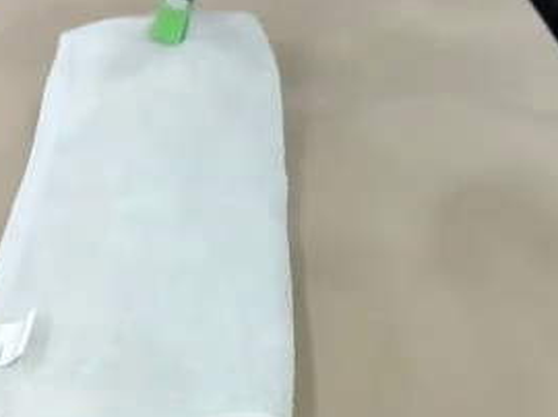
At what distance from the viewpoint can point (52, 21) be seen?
69.4 cm

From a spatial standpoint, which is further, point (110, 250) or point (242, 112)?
point (242, 112)

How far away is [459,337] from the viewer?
42.0 cm

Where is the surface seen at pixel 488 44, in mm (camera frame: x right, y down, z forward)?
(210, -167, 723)

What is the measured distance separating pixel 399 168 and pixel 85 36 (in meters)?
0.262

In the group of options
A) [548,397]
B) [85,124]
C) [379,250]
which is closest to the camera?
[548,397]

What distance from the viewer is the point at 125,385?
0.373 metres

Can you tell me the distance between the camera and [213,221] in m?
0.449

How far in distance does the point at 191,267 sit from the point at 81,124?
0.151 meters

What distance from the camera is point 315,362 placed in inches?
15.59

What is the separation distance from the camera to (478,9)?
79.1 cm

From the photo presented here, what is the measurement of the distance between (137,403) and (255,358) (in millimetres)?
65

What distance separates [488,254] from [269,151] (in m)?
0.159

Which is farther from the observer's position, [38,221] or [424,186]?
[424,186]

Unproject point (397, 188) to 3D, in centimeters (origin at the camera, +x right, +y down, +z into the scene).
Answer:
(8.3, -1.5, 52.3)

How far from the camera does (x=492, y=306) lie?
44.1 centimetres

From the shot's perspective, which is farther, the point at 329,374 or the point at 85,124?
the point at 85,124

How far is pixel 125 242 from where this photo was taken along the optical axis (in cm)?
43.7

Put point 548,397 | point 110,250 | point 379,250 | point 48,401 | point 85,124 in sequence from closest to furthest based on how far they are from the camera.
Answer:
point 48,401 < point 548,397 < point 110,250 < point 379,250 < point 85,124

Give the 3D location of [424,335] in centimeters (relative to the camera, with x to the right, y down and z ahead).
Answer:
(8.4, 7.1, 41.9)

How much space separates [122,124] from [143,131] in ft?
0.054

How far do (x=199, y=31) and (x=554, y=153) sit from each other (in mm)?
298

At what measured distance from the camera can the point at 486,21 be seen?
0.770 meters
